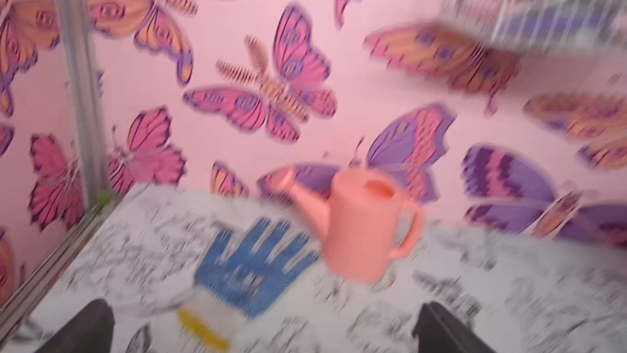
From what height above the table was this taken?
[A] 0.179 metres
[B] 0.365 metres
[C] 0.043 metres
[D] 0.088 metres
[B] 0.365 metres
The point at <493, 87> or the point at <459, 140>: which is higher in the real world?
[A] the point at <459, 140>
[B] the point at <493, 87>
[B] the point at <493, 87>
